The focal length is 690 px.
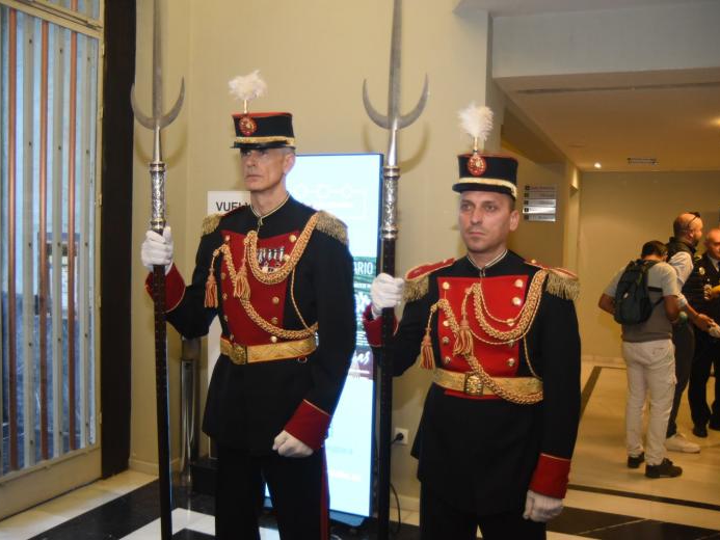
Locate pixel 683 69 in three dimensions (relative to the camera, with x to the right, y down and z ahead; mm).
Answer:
(1520, -946, 3206)

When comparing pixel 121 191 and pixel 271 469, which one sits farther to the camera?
pixel 121 191

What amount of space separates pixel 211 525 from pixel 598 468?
8.18ft

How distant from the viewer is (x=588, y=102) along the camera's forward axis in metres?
4.21

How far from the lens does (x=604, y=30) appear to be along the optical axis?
3.29 meters

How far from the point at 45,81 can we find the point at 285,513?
2.53 meters

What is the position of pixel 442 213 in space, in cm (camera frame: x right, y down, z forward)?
(40, -28, 337)

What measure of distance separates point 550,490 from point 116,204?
2.90 metres

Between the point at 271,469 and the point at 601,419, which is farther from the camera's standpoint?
the point at 601,419

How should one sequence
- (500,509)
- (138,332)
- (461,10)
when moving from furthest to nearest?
(138,332), (461,10), (500,509)

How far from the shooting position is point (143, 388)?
394 centimetres

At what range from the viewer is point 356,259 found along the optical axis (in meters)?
3.23

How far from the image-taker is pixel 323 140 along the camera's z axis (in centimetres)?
360

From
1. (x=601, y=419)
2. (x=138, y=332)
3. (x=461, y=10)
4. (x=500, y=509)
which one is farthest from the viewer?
(x=601, y=419)

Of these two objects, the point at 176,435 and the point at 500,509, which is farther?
the point at 176,435

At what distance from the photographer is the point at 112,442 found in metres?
3.90

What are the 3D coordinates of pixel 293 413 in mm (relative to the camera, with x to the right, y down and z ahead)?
(-186, 403, 1932)

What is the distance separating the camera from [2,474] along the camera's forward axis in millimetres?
3320

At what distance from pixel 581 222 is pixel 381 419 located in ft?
24.8

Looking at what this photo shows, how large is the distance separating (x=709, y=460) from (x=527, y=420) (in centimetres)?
345

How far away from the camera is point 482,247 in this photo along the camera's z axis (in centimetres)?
188

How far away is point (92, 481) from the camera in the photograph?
382 centimetres

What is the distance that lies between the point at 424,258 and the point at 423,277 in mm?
1395
